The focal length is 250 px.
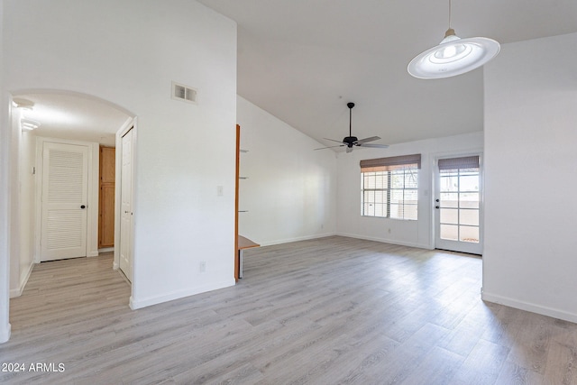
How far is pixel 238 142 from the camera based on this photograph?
3742 mm

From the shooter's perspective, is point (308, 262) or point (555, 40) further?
point (308, 262)

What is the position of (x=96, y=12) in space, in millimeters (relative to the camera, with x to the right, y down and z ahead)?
(-1866, -1748, 2461)

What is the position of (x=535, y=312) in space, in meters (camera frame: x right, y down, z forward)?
(2.60, 1.26, 2.68)

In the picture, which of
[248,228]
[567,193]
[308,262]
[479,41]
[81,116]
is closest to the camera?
[479,41]

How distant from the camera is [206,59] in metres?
3.18

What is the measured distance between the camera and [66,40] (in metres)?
2.31

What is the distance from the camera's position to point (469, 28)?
107 inches

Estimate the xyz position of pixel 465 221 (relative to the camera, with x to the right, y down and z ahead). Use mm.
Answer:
(3821, 622, 5477)

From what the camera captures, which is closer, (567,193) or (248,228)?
(567,193)

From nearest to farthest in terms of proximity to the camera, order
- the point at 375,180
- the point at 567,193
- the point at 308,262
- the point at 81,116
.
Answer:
the point at 567,193, the point at 81,116, the point at 308,262, the point at 375,180

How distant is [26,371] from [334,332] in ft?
7.36

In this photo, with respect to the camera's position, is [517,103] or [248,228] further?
[248,228]

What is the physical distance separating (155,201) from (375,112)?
14.7 ft

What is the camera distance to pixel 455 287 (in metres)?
3.41

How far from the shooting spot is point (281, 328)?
231 centimetres

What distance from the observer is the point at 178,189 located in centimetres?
294

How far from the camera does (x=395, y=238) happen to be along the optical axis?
21.2 feet

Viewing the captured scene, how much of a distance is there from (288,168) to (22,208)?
4.86 metres

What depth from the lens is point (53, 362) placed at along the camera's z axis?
1.80 metres

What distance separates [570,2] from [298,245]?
5341mm

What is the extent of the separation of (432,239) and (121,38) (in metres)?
6.55

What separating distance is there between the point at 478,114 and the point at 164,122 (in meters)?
5.24
